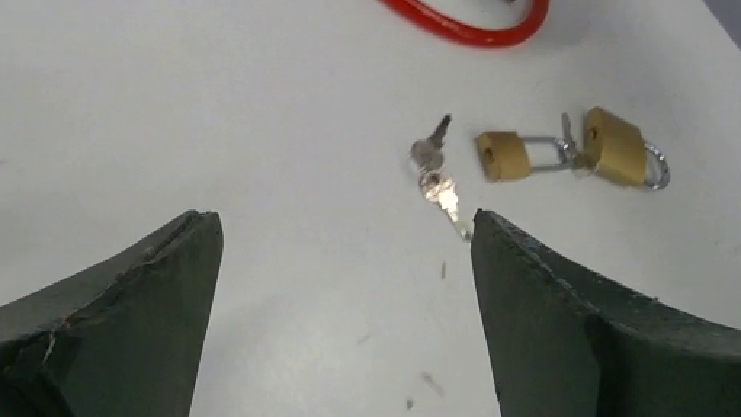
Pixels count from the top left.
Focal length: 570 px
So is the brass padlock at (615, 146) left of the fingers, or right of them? Right.
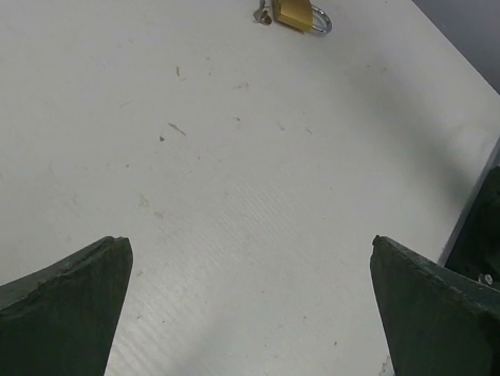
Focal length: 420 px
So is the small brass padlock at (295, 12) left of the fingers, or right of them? Right.
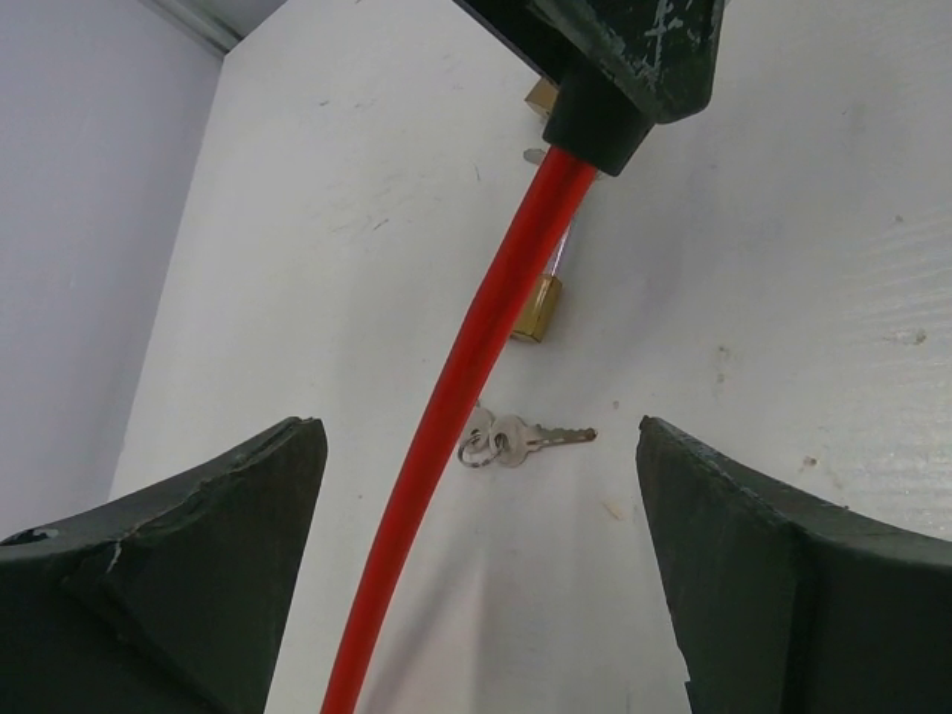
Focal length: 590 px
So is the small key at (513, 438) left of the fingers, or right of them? Right.
